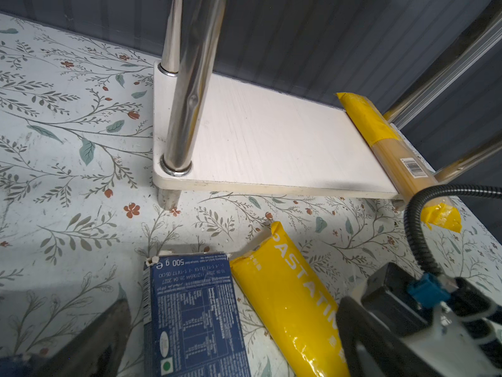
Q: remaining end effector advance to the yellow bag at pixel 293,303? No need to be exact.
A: roughly 8 cm
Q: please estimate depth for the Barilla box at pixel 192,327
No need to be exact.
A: roughly 16 cm
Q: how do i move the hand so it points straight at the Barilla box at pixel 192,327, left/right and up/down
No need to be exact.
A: 3 cm left; 7 cm down
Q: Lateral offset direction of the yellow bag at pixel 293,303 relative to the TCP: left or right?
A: right
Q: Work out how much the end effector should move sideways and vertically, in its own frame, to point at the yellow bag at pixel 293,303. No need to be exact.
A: 6 cm right; 10 cm down
